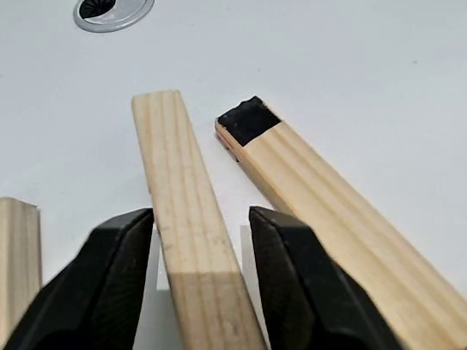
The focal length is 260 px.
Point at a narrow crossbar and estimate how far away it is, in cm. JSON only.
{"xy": [176, 166], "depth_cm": 9.8}
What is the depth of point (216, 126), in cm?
12.5
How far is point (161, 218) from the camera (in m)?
0.087
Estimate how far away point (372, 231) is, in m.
0.095
